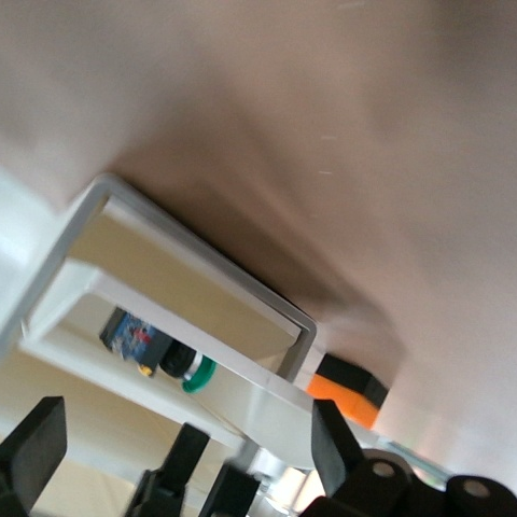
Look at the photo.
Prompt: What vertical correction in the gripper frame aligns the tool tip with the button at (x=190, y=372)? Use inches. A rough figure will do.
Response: 2 down

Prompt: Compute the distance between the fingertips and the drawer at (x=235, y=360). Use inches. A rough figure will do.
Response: 6

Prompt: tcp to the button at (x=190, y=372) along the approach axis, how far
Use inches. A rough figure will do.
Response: 8

